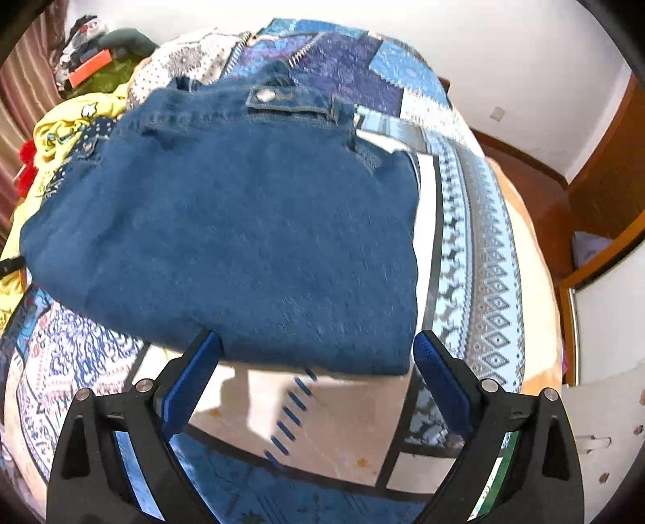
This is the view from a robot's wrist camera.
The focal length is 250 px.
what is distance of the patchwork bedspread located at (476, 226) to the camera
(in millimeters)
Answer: 182
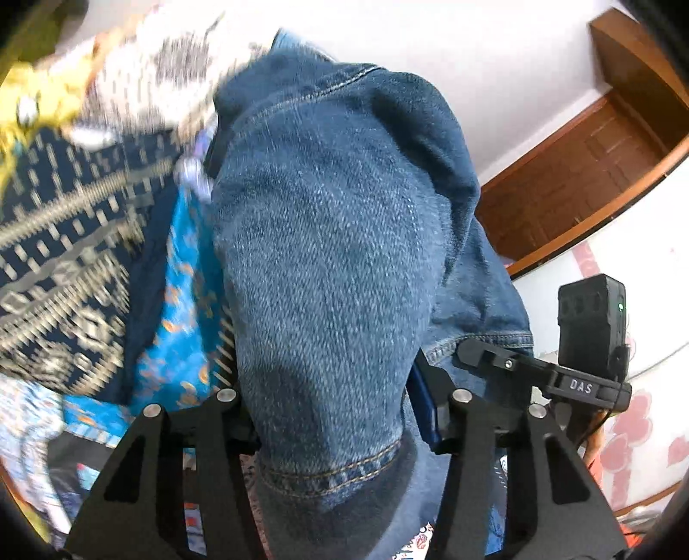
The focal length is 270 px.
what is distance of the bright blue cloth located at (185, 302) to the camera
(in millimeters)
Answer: 165
